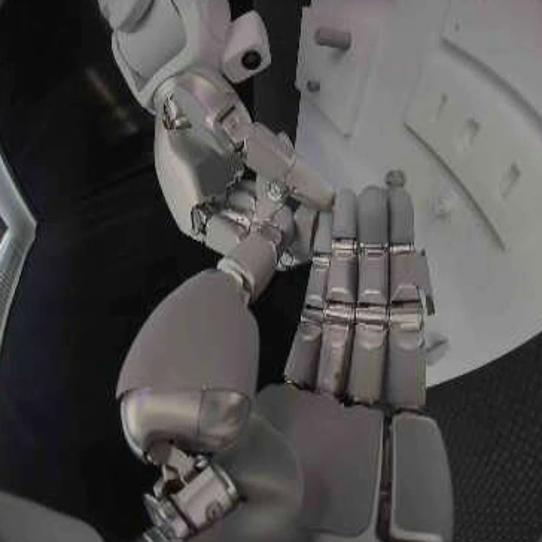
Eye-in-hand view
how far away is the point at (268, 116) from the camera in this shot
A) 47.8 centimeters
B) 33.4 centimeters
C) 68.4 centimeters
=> A) 47.8 centimeters
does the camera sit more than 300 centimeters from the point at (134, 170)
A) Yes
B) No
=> B) No
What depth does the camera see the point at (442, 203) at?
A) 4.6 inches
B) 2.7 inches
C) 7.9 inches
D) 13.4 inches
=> A) 4.6 inches
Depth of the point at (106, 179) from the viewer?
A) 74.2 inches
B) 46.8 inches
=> B) 46.8 inches
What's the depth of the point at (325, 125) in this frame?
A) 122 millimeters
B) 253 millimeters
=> B) 253 millimeters
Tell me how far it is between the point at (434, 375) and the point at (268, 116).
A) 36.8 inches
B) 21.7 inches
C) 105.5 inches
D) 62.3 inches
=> B) 21.7 inches
